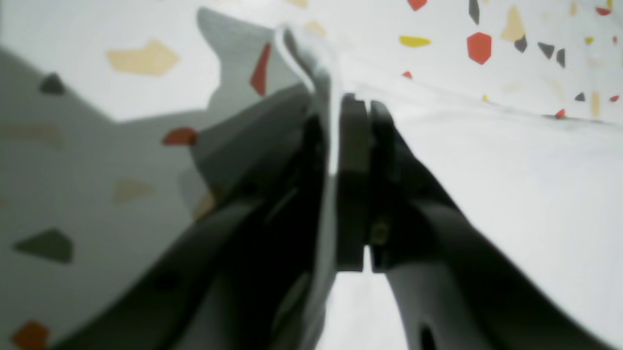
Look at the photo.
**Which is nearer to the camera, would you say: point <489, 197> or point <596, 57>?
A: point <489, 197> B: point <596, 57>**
A

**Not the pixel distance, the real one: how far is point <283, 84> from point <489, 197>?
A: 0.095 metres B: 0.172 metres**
A

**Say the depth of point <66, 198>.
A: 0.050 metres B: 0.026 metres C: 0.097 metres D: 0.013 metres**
C

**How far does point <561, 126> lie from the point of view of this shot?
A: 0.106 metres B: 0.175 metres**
B

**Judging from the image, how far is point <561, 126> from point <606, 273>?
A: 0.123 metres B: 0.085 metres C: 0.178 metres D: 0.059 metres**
B

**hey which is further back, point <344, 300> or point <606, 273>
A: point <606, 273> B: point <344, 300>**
A

